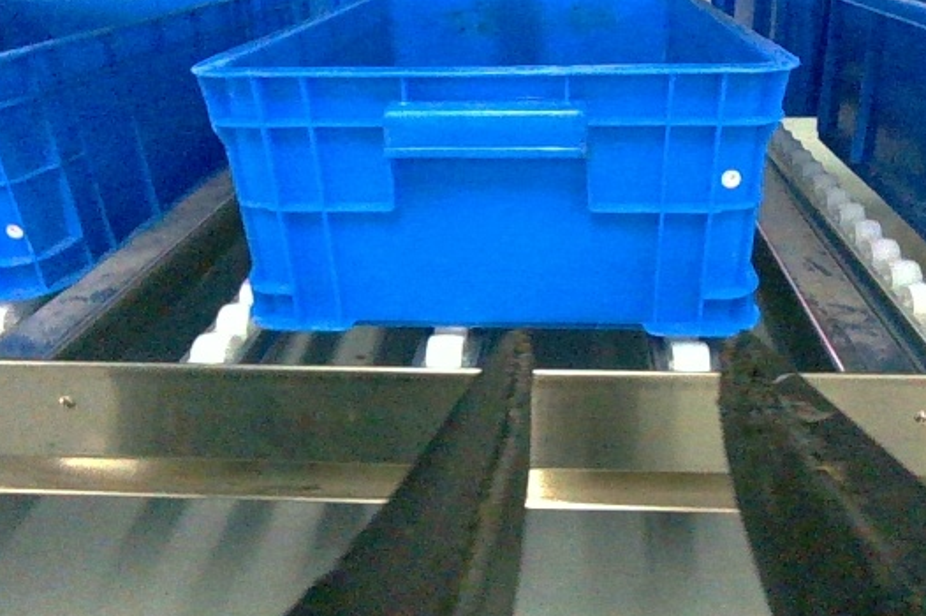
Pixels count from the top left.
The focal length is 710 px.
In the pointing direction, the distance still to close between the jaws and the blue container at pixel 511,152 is 25.4 cm.
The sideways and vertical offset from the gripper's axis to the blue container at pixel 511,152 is 1.8 cm to the left and 7.2 cm down.
